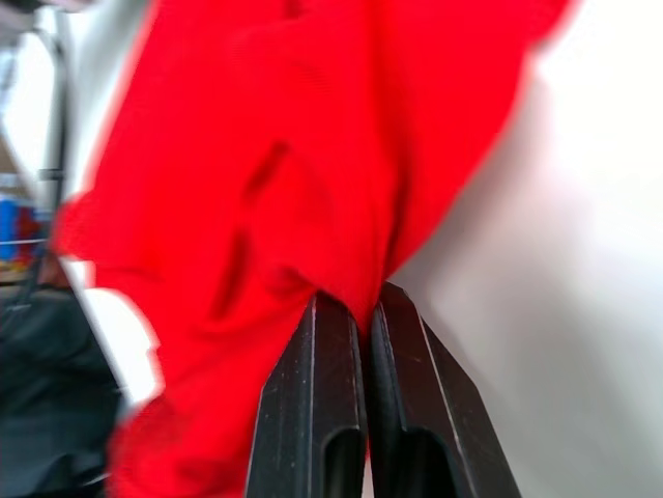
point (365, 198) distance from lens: 3.0 inches
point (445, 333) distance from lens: 3.8 inches
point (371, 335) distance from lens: 2.9 inches
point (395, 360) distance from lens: 2.5 inches
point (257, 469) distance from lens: 2.2 inches
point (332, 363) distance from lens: 2.5 inches
